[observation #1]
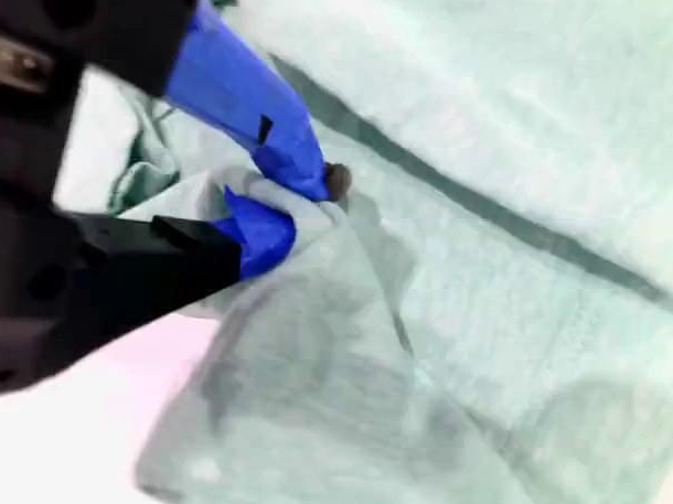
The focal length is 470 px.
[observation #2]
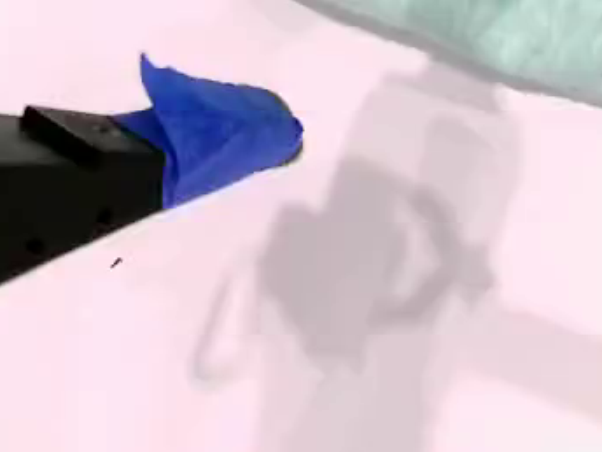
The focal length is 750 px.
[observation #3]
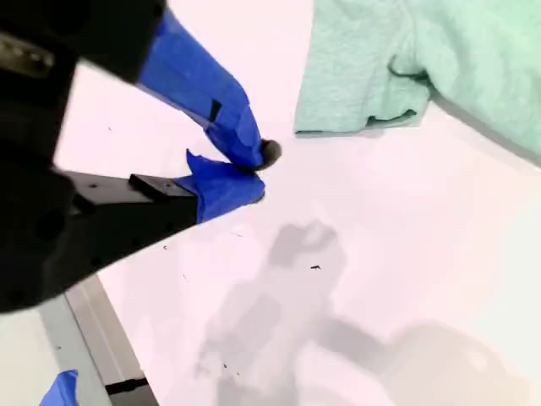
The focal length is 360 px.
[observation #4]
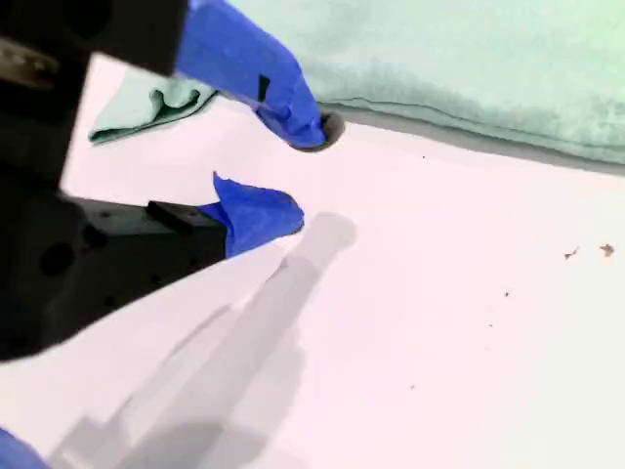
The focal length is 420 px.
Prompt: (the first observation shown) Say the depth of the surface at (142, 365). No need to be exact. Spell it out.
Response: Seven inches

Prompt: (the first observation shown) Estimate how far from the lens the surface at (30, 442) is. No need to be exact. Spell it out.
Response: Eight inches

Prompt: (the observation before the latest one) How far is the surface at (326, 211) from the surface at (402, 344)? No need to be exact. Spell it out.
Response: Three inches

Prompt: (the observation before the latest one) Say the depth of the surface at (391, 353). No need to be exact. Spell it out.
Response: Six inches

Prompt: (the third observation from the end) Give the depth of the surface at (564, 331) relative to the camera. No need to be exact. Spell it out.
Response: Six inches

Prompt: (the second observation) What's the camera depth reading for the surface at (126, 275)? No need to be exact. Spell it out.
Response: Nine inches

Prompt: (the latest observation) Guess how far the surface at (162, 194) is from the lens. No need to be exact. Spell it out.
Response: Eight inches

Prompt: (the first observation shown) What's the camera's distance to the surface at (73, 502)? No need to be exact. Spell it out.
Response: Seven inches

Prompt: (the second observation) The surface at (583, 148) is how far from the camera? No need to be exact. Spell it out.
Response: Six inches

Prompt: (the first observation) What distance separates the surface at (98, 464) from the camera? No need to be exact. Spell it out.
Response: Seven inches

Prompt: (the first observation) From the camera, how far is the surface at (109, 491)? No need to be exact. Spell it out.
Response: Seven inches

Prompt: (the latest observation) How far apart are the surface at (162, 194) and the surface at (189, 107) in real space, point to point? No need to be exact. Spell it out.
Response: Three inches

